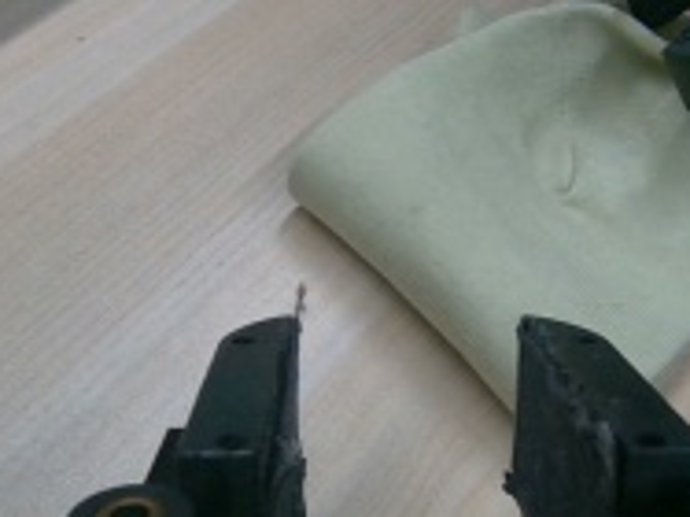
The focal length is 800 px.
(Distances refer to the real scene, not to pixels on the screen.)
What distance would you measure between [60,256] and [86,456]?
0.042 m

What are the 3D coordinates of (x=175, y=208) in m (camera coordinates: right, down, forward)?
(-0.036, -0.010, 0.170)

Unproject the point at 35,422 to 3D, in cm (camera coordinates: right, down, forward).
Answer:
(-5.5, 2.9, 14.0)

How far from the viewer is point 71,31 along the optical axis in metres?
0.193

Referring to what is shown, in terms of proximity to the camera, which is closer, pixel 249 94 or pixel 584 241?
pixel 584 241

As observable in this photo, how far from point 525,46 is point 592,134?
2.5cm

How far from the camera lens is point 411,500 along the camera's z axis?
0.471 ft

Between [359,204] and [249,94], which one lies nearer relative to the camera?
[359,204]

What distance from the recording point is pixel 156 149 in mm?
178

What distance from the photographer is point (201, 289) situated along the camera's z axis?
161 millimetres

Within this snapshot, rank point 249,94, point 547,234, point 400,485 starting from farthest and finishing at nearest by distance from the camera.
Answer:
point 249,94
point 547,234
point 400,485

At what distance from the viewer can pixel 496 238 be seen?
16.0 centimetres

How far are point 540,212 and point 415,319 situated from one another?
3.5cm

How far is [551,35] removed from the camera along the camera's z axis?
0.587ft

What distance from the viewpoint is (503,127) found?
0.573 feet

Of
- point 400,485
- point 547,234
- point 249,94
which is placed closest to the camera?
point 400,485

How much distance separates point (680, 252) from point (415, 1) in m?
0.097

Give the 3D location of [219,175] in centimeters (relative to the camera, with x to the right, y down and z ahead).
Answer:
(-2.7, -1.8, 17.7)

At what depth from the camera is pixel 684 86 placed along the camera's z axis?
0.167 meters

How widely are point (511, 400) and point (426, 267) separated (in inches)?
1.19

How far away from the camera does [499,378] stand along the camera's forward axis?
15.1cm

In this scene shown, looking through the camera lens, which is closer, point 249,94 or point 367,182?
point 367,182

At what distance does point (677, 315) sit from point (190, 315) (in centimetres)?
10.0
